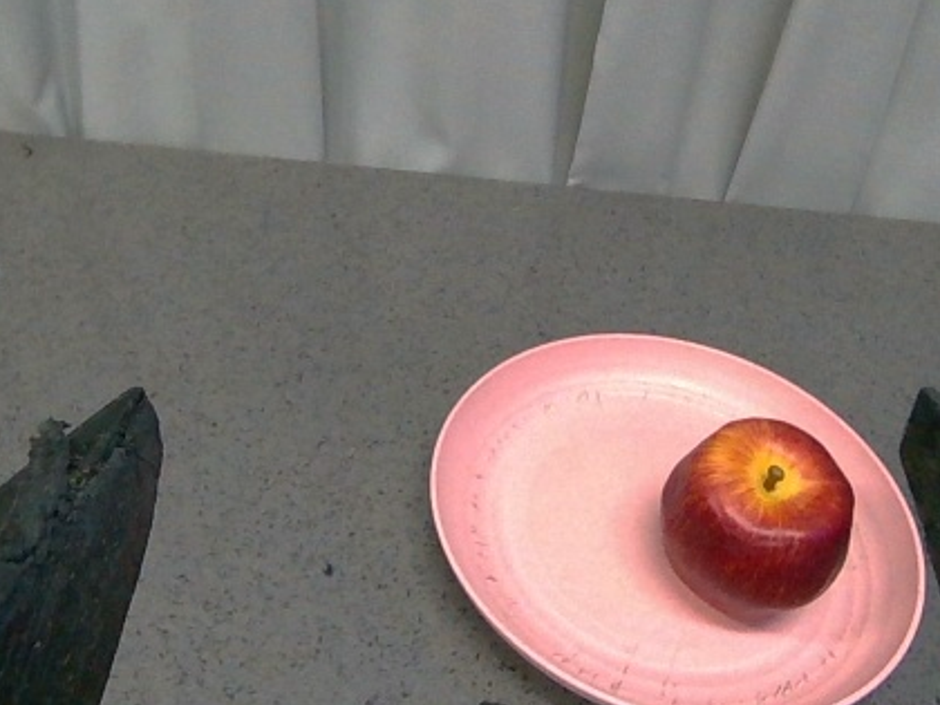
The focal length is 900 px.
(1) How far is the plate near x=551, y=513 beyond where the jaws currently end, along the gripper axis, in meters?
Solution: Around 0.239 meters
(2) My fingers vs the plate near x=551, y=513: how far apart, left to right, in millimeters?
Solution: 46 millimeters to the right
